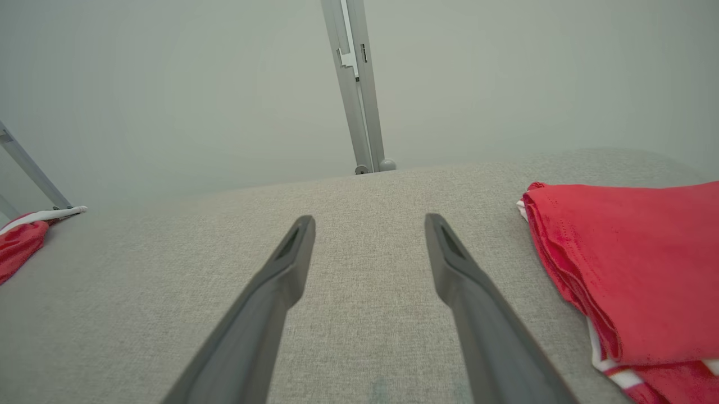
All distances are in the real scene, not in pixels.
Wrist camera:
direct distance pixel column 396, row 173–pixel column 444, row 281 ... 32.0 centimeters
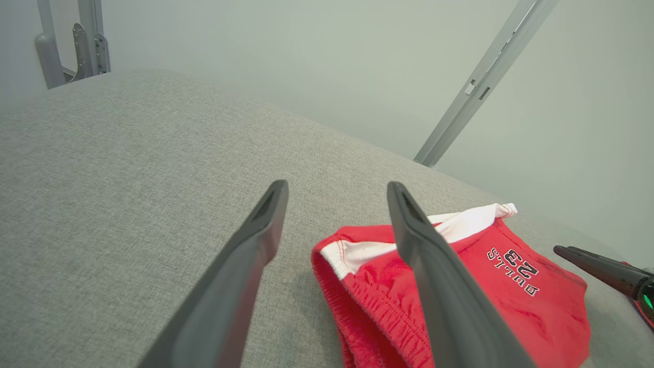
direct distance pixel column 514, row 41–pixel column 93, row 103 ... 79.3 centimeters
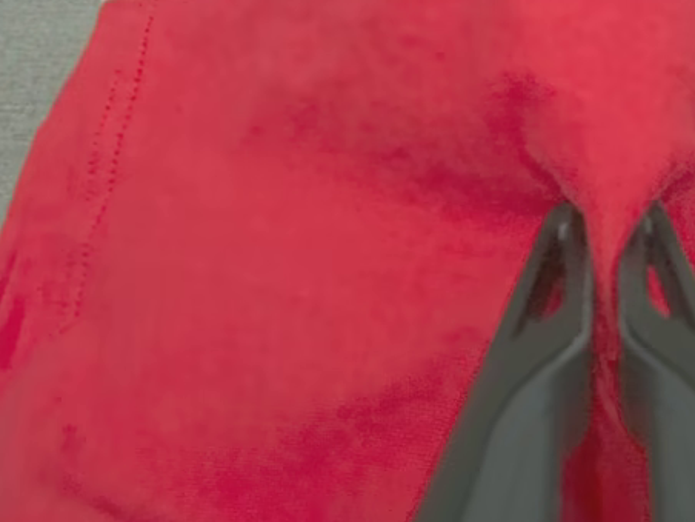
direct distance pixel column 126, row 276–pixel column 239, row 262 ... 2.5 centimeters
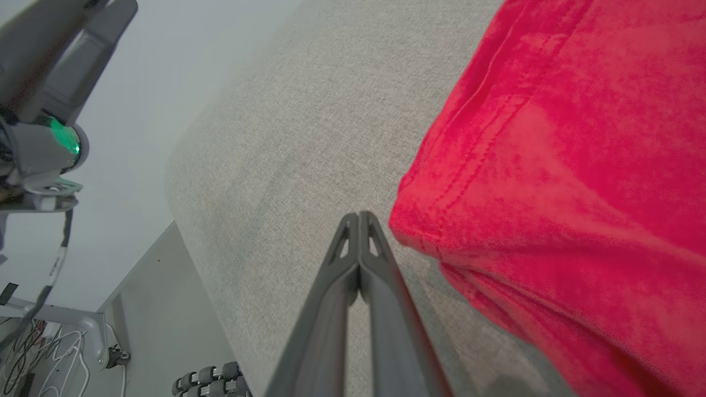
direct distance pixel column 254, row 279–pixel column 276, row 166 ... 9.2 centimeters
